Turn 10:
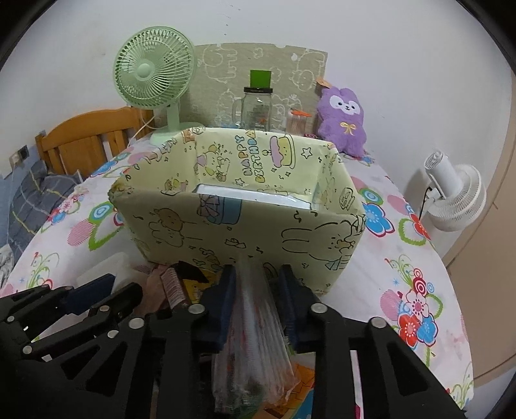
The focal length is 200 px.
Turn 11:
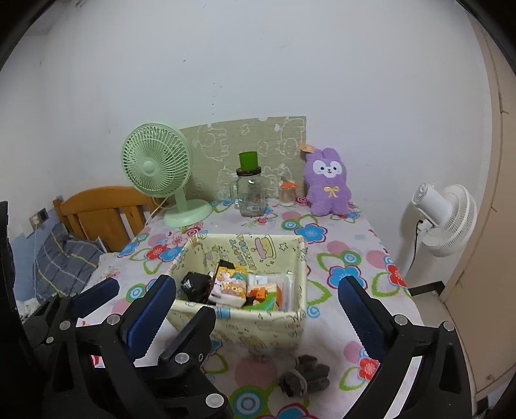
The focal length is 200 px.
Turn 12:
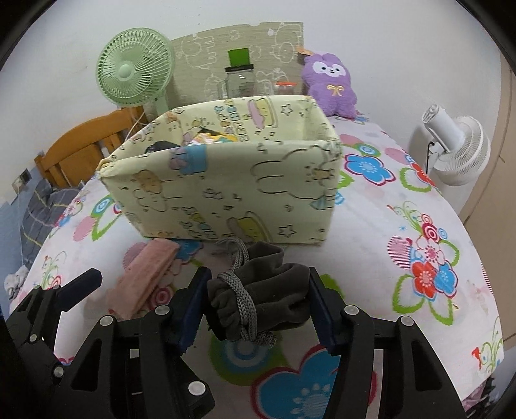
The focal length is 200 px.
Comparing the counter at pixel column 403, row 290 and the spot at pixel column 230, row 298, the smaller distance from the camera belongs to the spot at pixel column 230, row 298.
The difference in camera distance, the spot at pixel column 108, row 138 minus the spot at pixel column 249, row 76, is 8 inches.
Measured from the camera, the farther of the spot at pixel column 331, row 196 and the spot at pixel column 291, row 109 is the spot at pixel column 291, row 109.
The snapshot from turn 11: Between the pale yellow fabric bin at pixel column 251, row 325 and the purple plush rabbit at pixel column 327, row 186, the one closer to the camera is the pale yellow fabric bin.
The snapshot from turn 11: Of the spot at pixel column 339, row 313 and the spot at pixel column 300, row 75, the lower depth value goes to the spot at pixel column 339, row 313.
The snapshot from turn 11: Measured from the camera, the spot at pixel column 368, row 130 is 22 inches away.
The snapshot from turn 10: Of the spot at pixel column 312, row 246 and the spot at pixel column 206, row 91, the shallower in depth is the spot at pixel column 312, row 246.
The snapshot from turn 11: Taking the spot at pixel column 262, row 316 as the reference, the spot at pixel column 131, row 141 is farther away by 9 inches.
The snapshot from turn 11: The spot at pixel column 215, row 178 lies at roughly 27 inches from the camera.
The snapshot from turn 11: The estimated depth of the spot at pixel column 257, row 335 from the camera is 9 inches.
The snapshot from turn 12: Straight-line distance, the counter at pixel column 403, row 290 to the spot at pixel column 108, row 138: 37 inches.
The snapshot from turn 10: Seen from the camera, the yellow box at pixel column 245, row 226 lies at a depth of 5 inches.
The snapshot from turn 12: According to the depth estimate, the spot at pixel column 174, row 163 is 5 inches from the camera.
